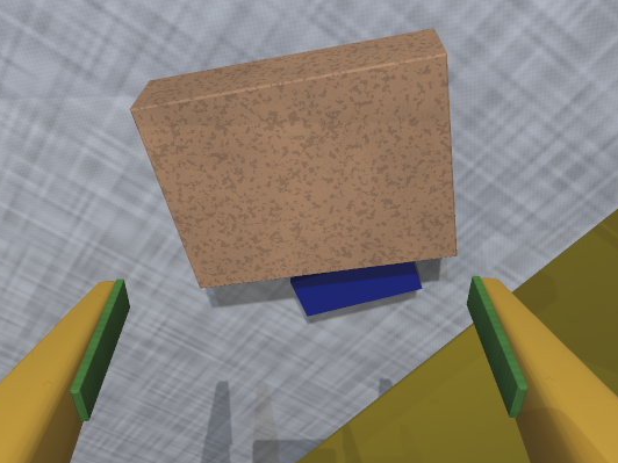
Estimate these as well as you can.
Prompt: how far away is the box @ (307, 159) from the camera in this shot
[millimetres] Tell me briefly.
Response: 250 mm, roughly.

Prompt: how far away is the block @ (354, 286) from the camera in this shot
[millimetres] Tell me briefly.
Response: 316 mm, roughly.

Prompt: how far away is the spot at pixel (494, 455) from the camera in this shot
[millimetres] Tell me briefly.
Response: 1609 mm, roughly.

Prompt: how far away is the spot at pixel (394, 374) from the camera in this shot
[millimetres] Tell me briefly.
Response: 382 mm, roughly.

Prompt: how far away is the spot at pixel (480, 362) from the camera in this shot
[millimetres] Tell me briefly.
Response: 1391 mm, roughly.

